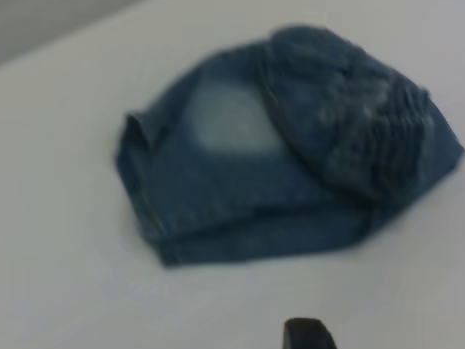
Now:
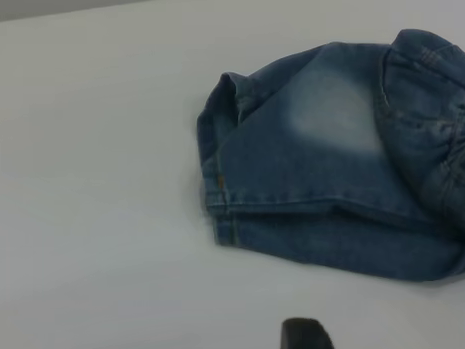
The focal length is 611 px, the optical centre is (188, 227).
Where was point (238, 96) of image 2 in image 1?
[145, 131]
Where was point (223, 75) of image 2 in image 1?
[126, 115]
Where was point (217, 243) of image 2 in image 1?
[163, 265]
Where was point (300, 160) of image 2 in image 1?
[216, 174]
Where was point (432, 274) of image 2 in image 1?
[352, 242]
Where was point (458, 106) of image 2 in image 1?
[336, 88]
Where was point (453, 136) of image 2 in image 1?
[337, 120]
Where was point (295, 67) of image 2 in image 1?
[187, 87]
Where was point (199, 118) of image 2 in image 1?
[116, 157]
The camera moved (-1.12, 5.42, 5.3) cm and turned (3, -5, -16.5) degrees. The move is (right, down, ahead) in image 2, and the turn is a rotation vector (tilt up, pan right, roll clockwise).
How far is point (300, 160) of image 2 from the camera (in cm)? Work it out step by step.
Same point in image 1: (216, 174)
Lens distortion: small
With the camera's turn undone = (216, 174) rotated by (-3, 5, 16.5) degrees = (278, 223)
Shift in y = 223 - 160 = 63 px
Pixels from centre = 223 - 227 = -4 px
Depth = (focal length * move down - pixels from centre * move ahead) / shift = (611 * 5.42 - (-4) * 5.3) / 63 = (3311.62 - (-21.2)) / 63 = 3332.82 / 63 = 52.9 cm
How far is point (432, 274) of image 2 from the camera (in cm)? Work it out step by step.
Same point in image 1: (352, 242)
Lens distortion: small
With the camera's turn undone = (352, 242) rotated by (-3, 5, 16.5) degrees = (395, 330)
Shift in y = 330 - 274 = 56 px
Pixels from centre = 330 - 227 = 103 px
Depth = (focal length * move down - pixels from centre * move ahead) / shift = (611 * 5.42 - 103 * 5.3) / 56 = (3311.62 - 545.9) / 56 = 2765.72 / 56 = 49.4 cm
